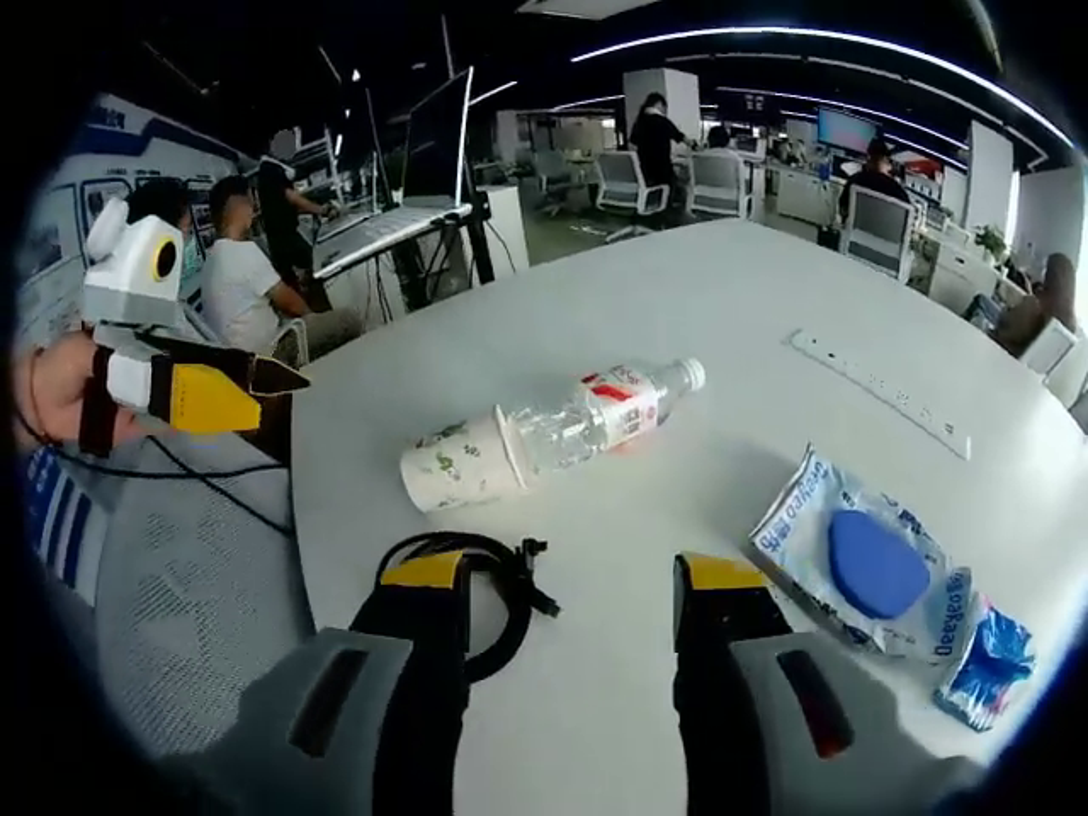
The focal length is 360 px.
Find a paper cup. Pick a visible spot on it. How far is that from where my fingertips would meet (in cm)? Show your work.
Where the fingertips would meet: at (592, 542), depth ≈ 12.8 cm
Paper cup: at (459, 466), depth ≈ 23.0 cm
Forward = object depth − fingertip depth = 23.0 − 12.8 = 10.2 cm
Right of the fingertips ≈ -8.0 cm
Down from the fingertips ≈ -0.8 cm
Total distance = √(forward² + right² + down²) = √(10.2² + (-8.0)² + (-0.8)²) = 13.0 cm
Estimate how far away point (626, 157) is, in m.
2.43
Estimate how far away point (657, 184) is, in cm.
264.7
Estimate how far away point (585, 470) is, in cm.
28.1
